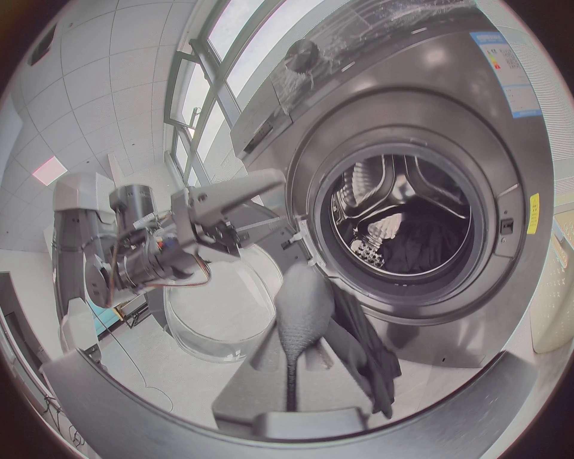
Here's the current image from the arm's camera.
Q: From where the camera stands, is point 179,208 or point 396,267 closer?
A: Point 179,208
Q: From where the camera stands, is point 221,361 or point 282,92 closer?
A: Point 282,92
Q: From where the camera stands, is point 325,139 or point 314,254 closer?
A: Point 325,139
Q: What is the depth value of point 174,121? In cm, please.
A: 193.3 cm
